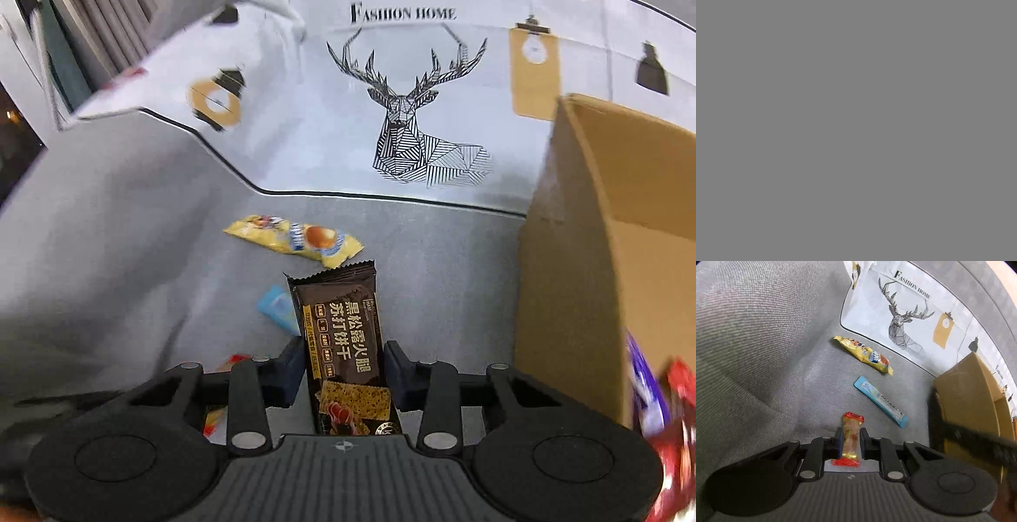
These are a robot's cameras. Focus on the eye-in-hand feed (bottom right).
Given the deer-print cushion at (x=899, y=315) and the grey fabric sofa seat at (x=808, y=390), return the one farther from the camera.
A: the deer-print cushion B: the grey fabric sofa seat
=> A
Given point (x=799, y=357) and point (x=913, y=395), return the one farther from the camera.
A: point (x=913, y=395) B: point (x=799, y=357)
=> A
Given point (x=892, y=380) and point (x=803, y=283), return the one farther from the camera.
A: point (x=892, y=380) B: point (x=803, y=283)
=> A
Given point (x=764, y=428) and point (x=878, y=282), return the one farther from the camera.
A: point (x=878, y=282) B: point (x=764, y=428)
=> A
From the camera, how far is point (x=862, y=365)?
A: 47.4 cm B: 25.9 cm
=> B
